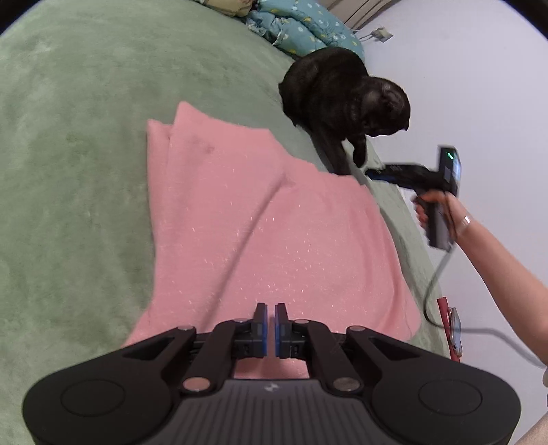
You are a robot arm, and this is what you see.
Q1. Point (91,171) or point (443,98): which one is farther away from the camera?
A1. Point (443,98)

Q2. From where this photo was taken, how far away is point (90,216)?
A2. 168 millimeters

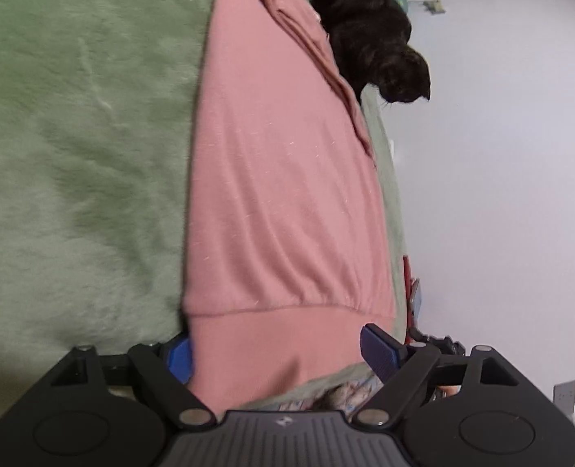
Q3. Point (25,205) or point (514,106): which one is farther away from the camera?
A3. Point (514,106)

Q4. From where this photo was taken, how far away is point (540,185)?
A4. 750 millimeters

